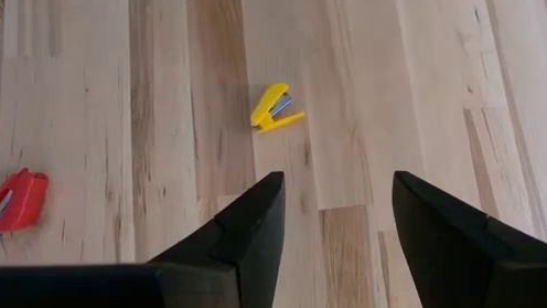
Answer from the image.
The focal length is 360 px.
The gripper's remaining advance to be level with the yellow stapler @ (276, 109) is six inches.
